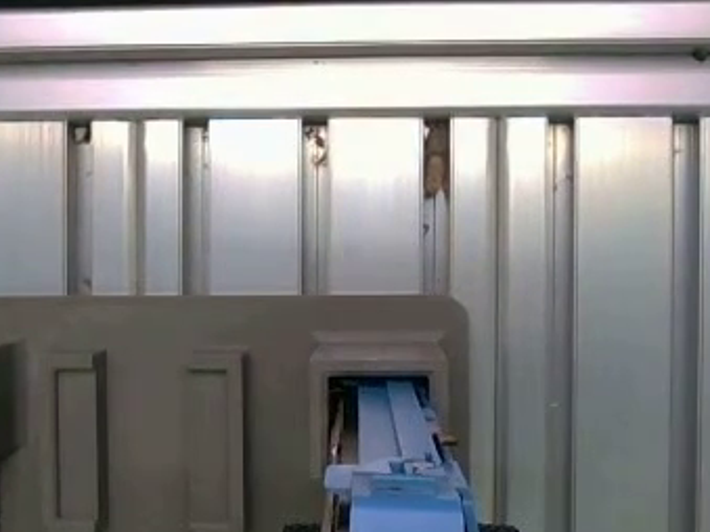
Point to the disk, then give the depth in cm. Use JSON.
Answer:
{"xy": [407, 530], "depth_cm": 11.9}

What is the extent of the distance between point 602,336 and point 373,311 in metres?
0.075

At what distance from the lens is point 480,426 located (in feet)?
0.892

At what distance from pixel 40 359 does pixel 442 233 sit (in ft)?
0.445

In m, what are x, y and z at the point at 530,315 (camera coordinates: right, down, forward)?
(0.057, 0.016, 0.270)

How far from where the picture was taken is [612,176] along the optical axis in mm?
268

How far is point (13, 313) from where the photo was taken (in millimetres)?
268

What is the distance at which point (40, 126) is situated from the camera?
0.905 ft

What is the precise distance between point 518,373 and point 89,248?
0.487ft

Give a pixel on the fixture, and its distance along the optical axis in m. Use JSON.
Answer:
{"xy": [158, 334], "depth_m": 0.266}

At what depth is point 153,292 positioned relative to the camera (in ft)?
0.901

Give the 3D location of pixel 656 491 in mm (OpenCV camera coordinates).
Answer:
(97, 72, 271)

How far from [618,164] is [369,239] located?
0.275 feet

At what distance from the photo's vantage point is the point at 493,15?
26.5cm

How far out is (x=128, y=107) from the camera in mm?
273

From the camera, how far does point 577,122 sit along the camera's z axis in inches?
10.57
